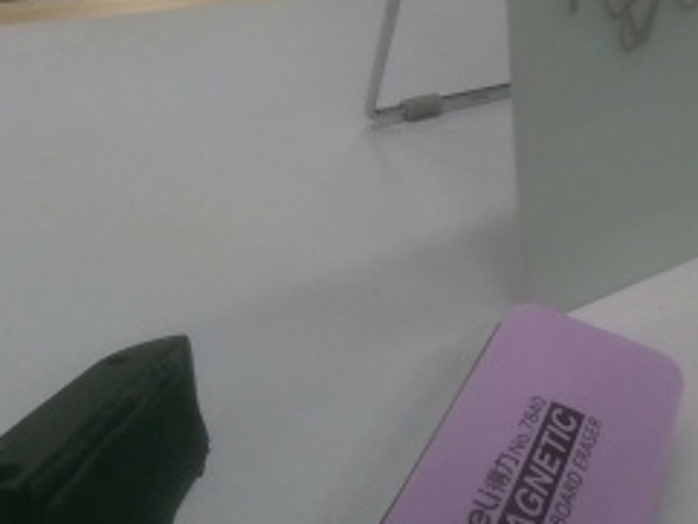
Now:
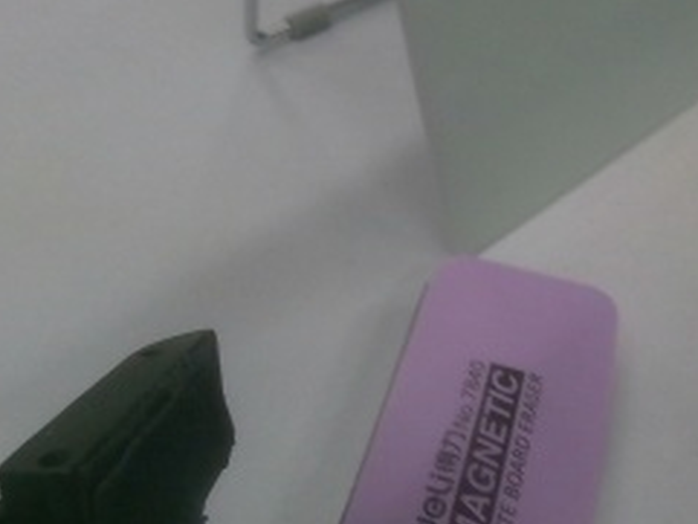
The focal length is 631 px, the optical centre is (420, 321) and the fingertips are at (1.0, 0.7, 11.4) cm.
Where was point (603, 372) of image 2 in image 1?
[664, 429]
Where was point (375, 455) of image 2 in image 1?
[423, 467]
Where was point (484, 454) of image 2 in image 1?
[534, 481]
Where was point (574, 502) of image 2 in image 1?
out of view
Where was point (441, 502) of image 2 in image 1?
[487, 516]
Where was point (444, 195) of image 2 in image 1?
[526, 253]
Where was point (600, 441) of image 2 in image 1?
[655, 493]
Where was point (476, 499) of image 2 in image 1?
[522, 521]
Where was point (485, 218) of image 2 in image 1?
[562, 284]
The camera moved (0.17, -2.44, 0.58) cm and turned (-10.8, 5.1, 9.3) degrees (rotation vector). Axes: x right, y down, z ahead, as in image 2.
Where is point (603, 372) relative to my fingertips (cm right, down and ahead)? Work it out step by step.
Match in image 1: (664, 429)
Lens distortion: small
Without the rotation = (664, 429) rotated by (10.8, -5.1, -9.3) degrees = (604, 273)
Parallax in y = 273 − 372 = -99 px
Pixels from centre = 273 − 321 = -48 px
Depth = (focal length × move down − pixels from centre × move ahead) ÷ parallax = (631 × (-2.44) − (-48) × 0.58) ÷ (-99) = (-1539.64 − (-27.84)) ÷ (-99) = -1511.8 ÷ (-99) = 15.3 cm
Right of the camera = (x − centre x) × depth ÷ focal length = (603 − 420) × 15.3 ÷ 631 = 4.4 cm
Down from the camera = (y − centre y) × depth ÷ focal length = (372 − 321) × 15.3 ÷ 631 = 1.2 cm
Offset = (right, down, depth) − fingertips = (4.4, 1.2, 15.3) − (1.0, 0.7, 11.4) = (3.4, 0.5, 3.9) cm
Between the fingers? no
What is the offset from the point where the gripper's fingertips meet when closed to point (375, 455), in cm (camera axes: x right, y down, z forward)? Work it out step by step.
Match in image 1: (423, 467)
Lens distortion: small
Without the rotation = (423, 467) rotated by (10.8, -5.1, -9.3) degrees = (381, 348)
Parallax in y = 348 − 455 = -107 px
Pixels from centre = 348 − 321 = 27 px
Depth = (focal length × move down − pixels from centre × move ahead) ÷ parallax = (631 × (-2.44) − 27 × 0.58) ÷ (-107) = (-1539.64 − 15.66) ÷ (-107) = -1555.3 ÷ (-107) = 14.5 cm
Right of the camera = (x − centre x) × depth ÷ focal length = (375 − 420) × 14.5 ÷ 631 = -1.0 cm
Down from the camera = (y − centre y) × depth ÷ focal length = (455 − 321) × 14.5 ÷ 631 = 3.1 cm
Offset = (right, down, depth) − fingertips = (-1.0, 3.1, 14.5) − (1.0, 0.7, 11.4) = (-2.0, 2.4, 3.1) cm
Between the fingers? no
